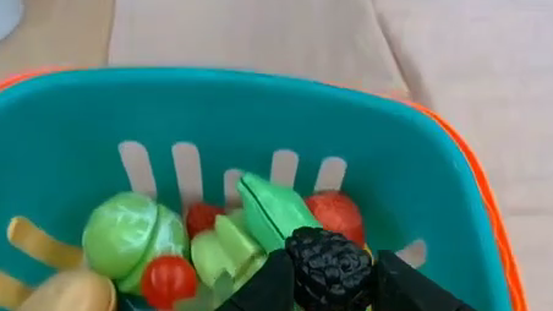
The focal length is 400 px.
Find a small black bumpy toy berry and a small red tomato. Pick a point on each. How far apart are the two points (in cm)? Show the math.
Small black bumpy toy berry: at (333, 263), depth ≈ 10.5 cm
Small red tomato: at (169, 281), depth ≈ 18.3 cm
Offset across the image ≈ 7.1 cm
Depth offset = 18.3 - 10.5 = 7.8 cm
Total distance = √(offset across the image² + depth offset²) = √(7.1² + 7.8²) = 10.5 cm
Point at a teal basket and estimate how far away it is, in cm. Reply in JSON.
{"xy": [28, 163], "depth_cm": 18.0}
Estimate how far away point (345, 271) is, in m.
0.103
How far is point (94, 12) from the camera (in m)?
0.325
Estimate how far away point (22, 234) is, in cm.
18.9
